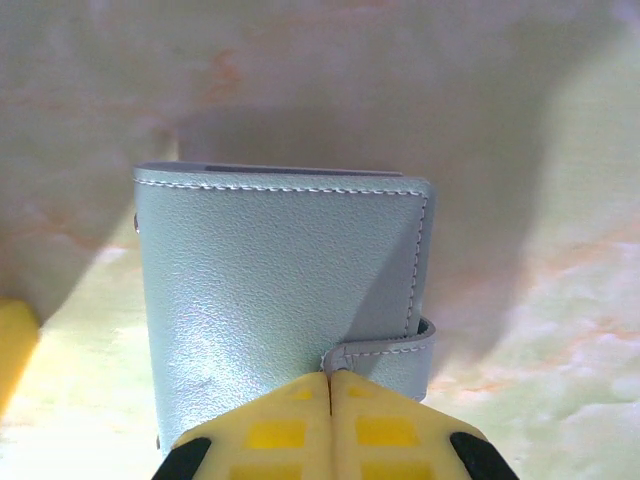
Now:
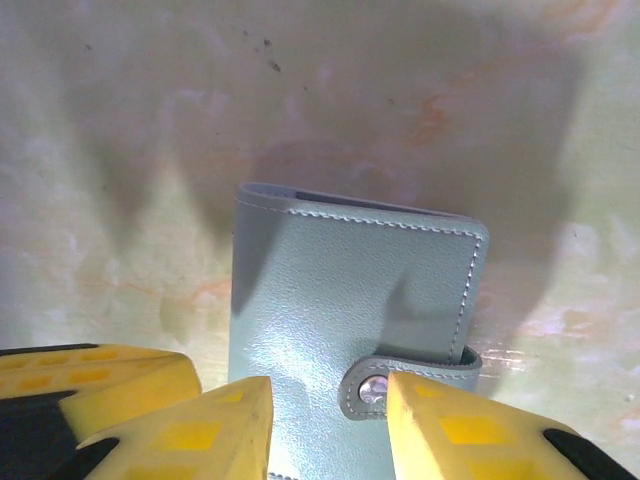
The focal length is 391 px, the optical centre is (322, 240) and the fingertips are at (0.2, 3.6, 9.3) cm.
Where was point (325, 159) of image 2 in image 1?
[102, 109]
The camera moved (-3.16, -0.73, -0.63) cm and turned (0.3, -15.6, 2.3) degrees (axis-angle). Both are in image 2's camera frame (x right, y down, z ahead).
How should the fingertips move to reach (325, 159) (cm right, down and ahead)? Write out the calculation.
In image 1: (102, 109)
Lens distortion: small
Without the rotation = (102, 109) rotated by (-0.3, 15.6, -2.3) degrees = (222, 131)
Disparity in x = 222 - 325 = -103 px
Pixels from centre = 222 - 322 = -100 px
Depth = (focal length * move right - pixels from centre * move ahead) / disparity = (391 * (-3.16) - (-100) * (-0.63)) / (-103) = (-1235.56 - 63) / (-103) = -1298.56 / (-103) = 12.6 cm
Right of the camera = (x - centre x) * depth / focal length = (325 - 322) * 12.6 / 391 = 0.1 cm
Down from the camera = (y - centre y) * depth / focal length = (159 - 240) * 12.6 / 391 = -2.6 cm
From the fingertips = (right, down, depth) - fingertips = (0.1, -2.6, 12.6) - (0.2, 3.6, 9.3) = (-0.1, -6.2, 3.3) cm
Between the fingers? no
